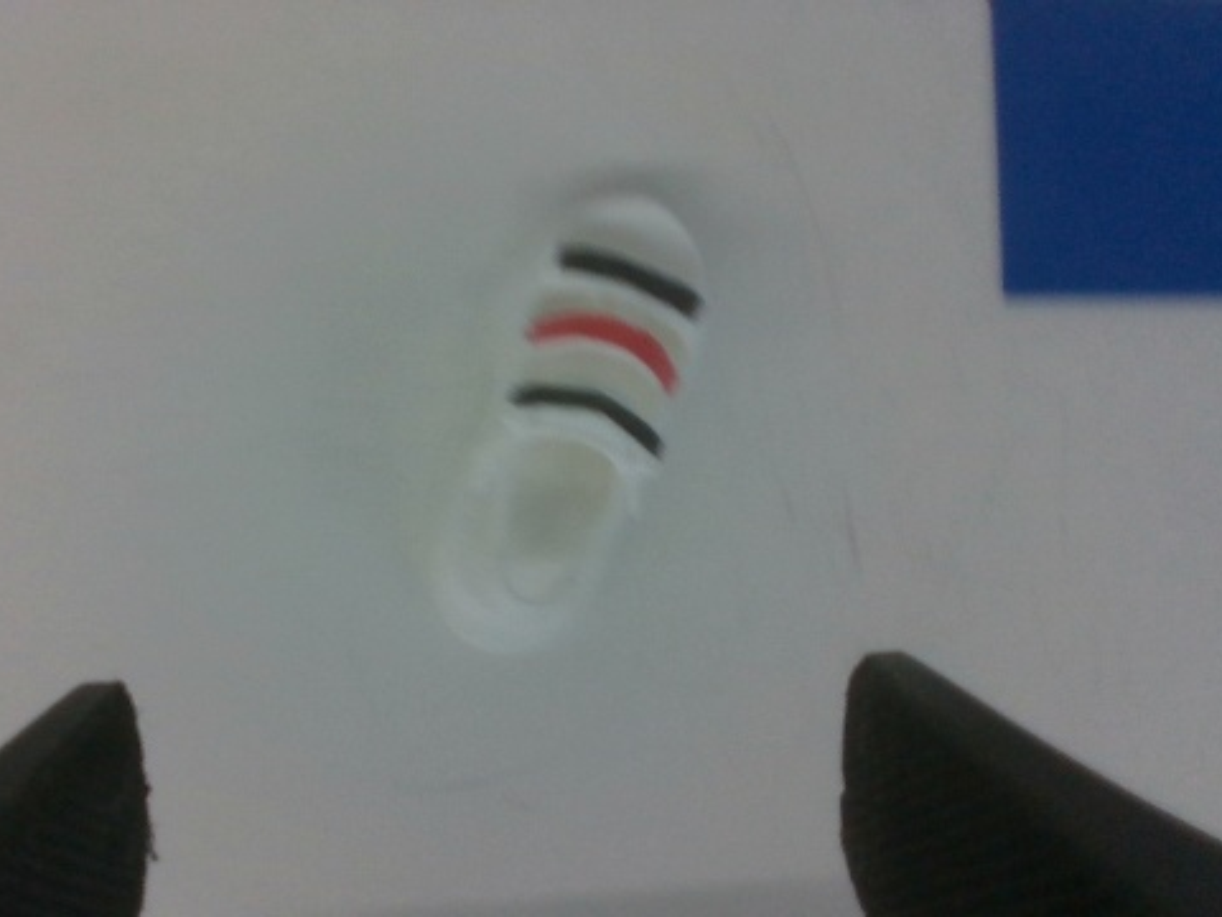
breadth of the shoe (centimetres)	4.8
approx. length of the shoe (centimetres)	13.3
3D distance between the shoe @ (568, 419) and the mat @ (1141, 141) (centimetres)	19.3
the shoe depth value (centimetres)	30.6
